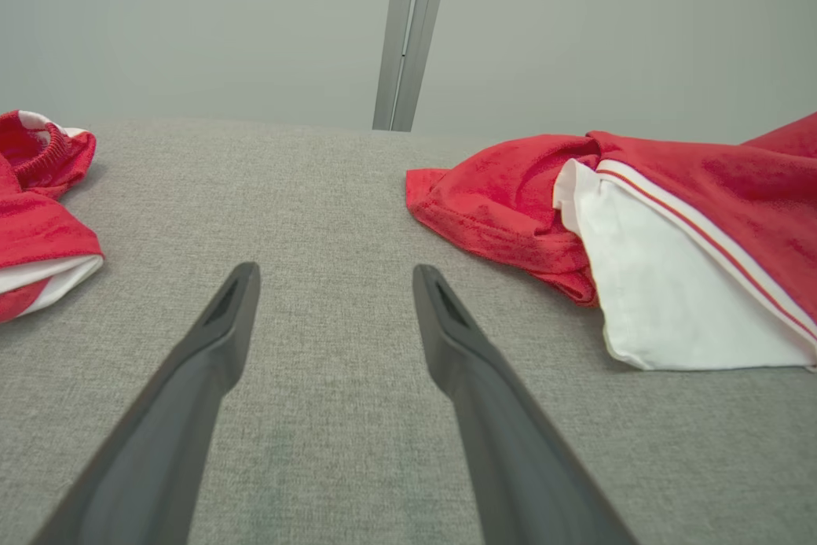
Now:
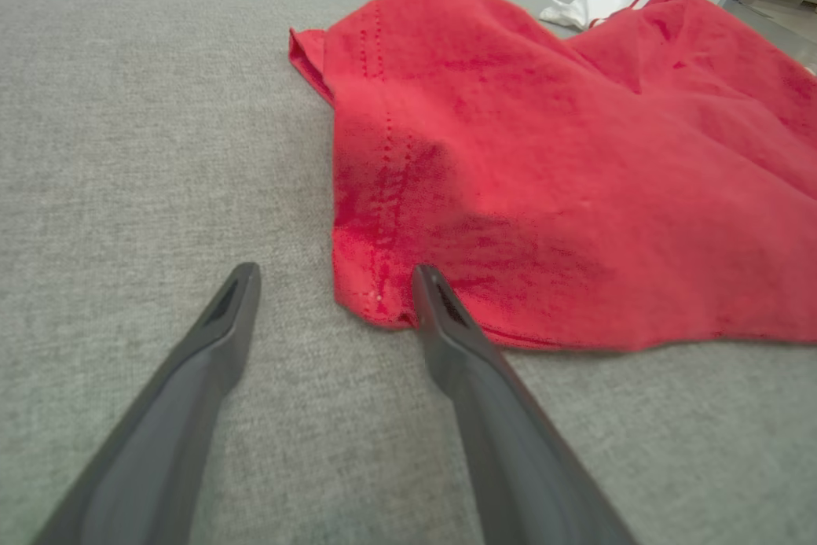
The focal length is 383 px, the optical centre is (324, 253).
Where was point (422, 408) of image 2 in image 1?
[579, 386]
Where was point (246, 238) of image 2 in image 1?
[480, 291]
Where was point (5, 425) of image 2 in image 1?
[389, 347]
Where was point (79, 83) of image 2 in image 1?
[375, 198]
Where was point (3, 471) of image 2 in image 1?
[393, 364]
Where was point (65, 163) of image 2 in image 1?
[383, 240]
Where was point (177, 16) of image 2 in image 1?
[412, 158]
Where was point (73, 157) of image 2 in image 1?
[386, 238]
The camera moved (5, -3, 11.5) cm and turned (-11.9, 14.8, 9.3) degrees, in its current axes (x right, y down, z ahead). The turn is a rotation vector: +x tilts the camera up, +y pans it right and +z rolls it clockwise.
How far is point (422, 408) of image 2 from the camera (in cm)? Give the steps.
Same point in image 1: (579, 386)
Lens distortion: small
With the camera's turn undone = (579, 386) rotated by (11.9, -14.8, -9.3) degrees = (458, 263)
Parallax in y = 263 - 408 = -145 px
Pixels from centre = 263 - 253 = 10 px
Depth = (focal length · move down - pixels from centre · move ahead) / parallax = (383 · (-3) - 10 · 11.5) / (-145) = (-1149 - 115) / (-145) = -1264 / (-145) = 8.7 cm
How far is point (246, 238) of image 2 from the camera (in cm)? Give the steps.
Same point in image 1: (480, 291)
Lens distortion: small
With the camera's turn undone = (480, 291) rotated by (11.9, -14.8, -9.3) degrees = (372, 195)
Parallax in x = 372 - 246 = 126 px
Pixels from centre = 372 - 324 = 48 px
Depth = (focal length · move right - pixels from centre · move ahead) / parallax = (383 · 5 - 48 · 11.5) / 126 = (1915 - 552) / 126 = 1363 / 126 = 10.8 cm
